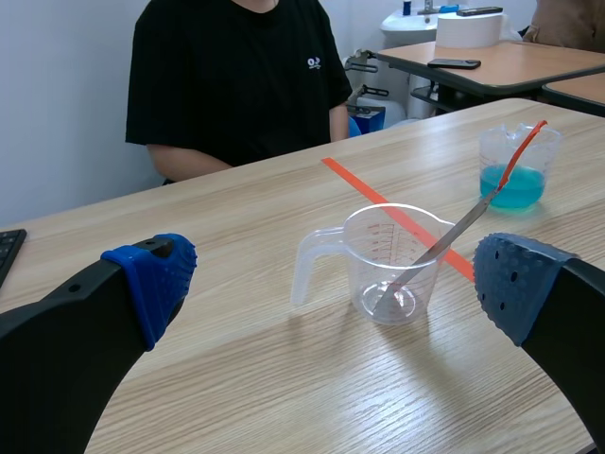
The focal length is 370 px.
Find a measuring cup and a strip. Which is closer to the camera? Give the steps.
Measuring cup: at (381, 250), depth ~ 37.4 cm
Strip: at (455, 259), depth ~ 41.4 cm
Depths: 37.4 < 41.4
Answer: measuring cup
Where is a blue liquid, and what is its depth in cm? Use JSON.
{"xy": [524, 189], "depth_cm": 46.6}
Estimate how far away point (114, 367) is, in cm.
8.4
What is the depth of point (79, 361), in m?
0.074
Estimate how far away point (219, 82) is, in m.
0.714
